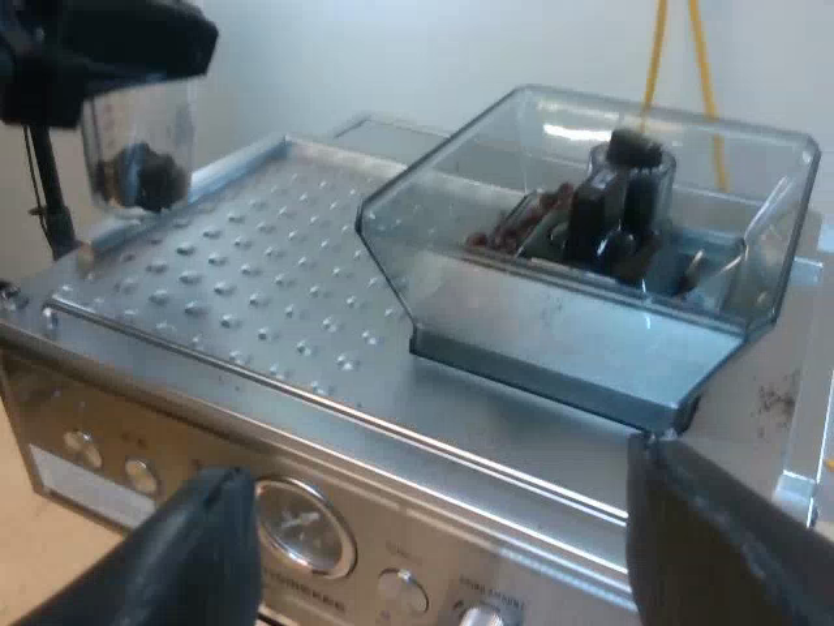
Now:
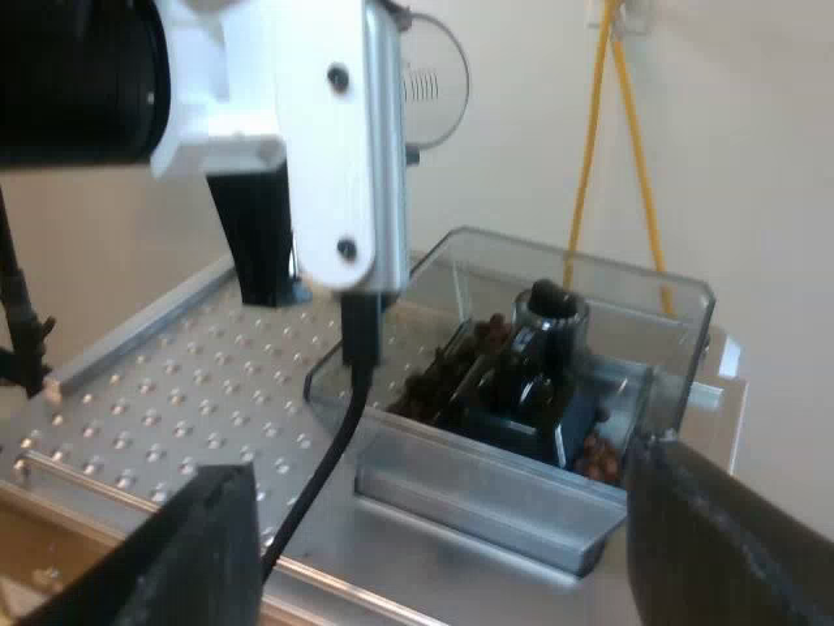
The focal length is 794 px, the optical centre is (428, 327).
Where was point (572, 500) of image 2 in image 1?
[664, 336]
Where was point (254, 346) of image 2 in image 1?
[300, 217]
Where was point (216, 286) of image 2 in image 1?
[259, 163]
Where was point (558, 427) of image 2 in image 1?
[641, 277]
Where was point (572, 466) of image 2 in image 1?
hidden
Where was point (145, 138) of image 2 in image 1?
out of view
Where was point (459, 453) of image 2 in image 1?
[532, 285]
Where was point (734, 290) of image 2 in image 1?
hidden
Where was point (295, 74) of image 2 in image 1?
out of view
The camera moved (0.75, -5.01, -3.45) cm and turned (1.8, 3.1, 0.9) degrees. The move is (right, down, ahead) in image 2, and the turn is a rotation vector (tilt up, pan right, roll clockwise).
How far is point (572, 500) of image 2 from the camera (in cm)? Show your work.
Match in image 1: (664, 336)
Lens distortion: small
Without the rotation = (664, 336) rotated by (-1.8, -3.1, -0.9) degrees = (618, 357)
Disparity in y = 357 - 500 = -143 px
Pixels from centre = 357 - 327 = 30 px
Depth = (focal length * move down - pixels from centre * move ahead) / disparity = (794 * (-5.01) - 30 * (-3.45)) / (-143) = (-3977.94 - (-103.5)) / (-143) = -3874.44 / (-143) = 27.1 cm
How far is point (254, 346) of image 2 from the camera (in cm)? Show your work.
Match in image 1: (300, 217)
Lens distortion: small
Without the rotation = (300, 217) rotated by (-1.8, -3.1, -0.9) degrees = (255, 244)
Disparity in y = 244 - 346 = -102 px
Pixels from centre = 244 - 327 = -83 px
Depth = (focal length * move down - pixels from centre * move ahead) / disparity = (794 * (-5.01) - (-83) * (-3.45)) / (-102) = (-3977.94 - 286.35) / (-102) = -4264.29 / (-102) = 41.8 cm
